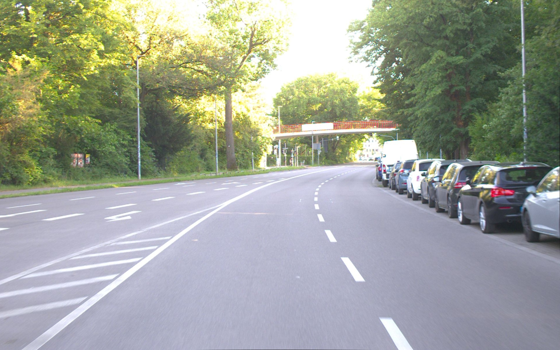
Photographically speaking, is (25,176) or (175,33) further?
(175,33)

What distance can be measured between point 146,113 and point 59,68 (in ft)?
58.9

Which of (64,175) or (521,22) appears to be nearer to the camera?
(64,175)

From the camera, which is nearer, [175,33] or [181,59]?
[175,33]

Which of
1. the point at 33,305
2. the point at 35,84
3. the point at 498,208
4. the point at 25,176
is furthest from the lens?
the point at 25,176

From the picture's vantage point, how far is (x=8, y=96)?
4665 cm

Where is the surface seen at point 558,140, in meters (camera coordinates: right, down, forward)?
(9.60, -1.07, 34.24)

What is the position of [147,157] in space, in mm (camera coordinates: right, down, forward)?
(-9773, -1002, 74803)

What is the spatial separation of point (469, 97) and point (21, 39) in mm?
27554

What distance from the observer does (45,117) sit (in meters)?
46.3

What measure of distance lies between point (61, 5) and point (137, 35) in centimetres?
1351

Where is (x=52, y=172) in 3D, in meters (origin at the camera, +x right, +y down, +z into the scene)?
(-12.05, 0.07, 53.40)

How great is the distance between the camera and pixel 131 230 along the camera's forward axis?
71.4 ft

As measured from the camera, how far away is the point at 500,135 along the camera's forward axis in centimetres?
4220

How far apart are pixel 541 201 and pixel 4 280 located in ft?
31.3

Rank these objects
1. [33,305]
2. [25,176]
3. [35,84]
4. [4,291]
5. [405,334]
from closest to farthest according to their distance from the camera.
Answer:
[405,334]
[33,305]
[4,291]
[35,84]
[25,176]

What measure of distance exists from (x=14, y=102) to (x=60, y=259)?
91.9 feet

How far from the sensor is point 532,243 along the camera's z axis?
18710 millimetres

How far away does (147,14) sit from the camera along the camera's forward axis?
2780 inches

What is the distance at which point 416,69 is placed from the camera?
7179 cm

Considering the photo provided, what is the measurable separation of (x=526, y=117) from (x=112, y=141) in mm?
30364

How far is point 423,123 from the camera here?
6565 centimetres

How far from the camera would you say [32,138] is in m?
55.3
